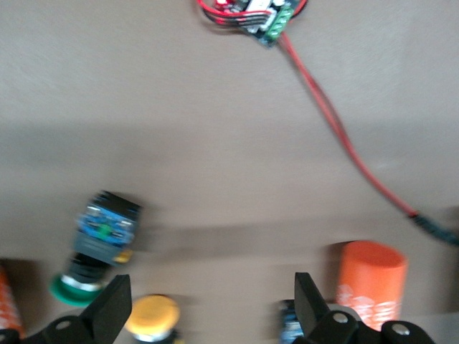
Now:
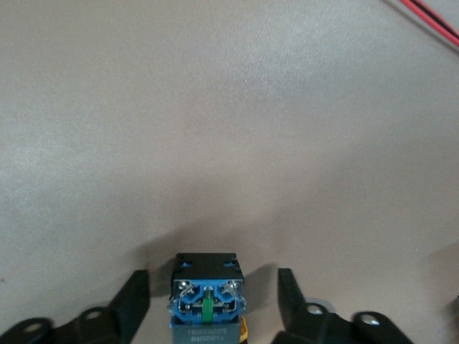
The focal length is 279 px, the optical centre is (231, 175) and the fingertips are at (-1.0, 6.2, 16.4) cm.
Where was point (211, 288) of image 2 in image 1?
[112, 219]
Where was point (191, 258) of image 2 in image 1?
[108, 196]
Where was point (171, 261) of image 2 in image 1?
[94, 192]
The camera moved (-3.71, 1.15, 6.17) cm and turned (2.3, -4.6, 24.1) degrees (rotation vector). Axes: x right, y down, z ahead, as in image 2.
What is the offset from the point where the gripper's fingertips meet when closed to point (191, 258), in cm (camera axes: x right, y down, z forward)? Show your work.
In image 1: (108, 196)
Lens distortion: small
Without the rotation = (108, 196) rotated by (-2.3, 4.6, -24.1) degrees = (153, 249)
Disparity in x = 153 - 191 = -38 px
Pixels from centre = 153 - 231 = -78 px
Depth = (focal length * move right - pixels from centre * move ahead) / disparity = (279 * (-3.71) - (-78) * 6.17) / (-38) = (-1035.09 - (-481.26)) / (-38) = -553.83 / (-38) = 14.6 cm
Right of the camera = (x - centre x) * depth / focal length = (191 - 231) * 14.6 / 279 = -2.1 cm
Down from the camera = (y - centre y) * depth / focal length = (258 - 175) * 14.6 / 279 = 4.3 cm
From the fingertips = (right, down, depth) - fingertips = (-2.1, 4.3, 14.6) - (-1.0, 6.2, 16.4) = (-1.1, -1.9, -1.8) cm
Between the fingers? no
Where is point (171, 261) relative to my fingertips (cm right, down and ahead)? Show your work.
In image 1: (94, 192)
Lens distortion: small
Without the rotation = (94, 192) rotated by (-2.3, 4.6, -24.1) degrees = (140, 251)
Disparity in x = 140 - 171 = -31 px
Pixels from centre = 140 - 231 = -91 px
Depth = (focal length * move right - pixels from centre * move ahead) / disparity = (279 * (-3.71) - (-91) * 6.17) / (-31) = (-1035.09 - (-561.47)) / (-31) = -473.62 / (-31) = 15.3 cm
Right of the camera = (x - centre x) * depth / focal length = (171 - 231) * 15.3 / 279 = -3.3 cm
Down from the camera = (y - centre y) * depth / focal length = (261 - 175) * 15.3 / 279 = 4.7 cm
From the fingertips = (right, down, depth) - fingertips = (-3.3, 4.7, 15.3) - (-1.0, 6.2, 16.4) = (-2.3, -1.5, -1.1) cm
Between the fingers? maybe
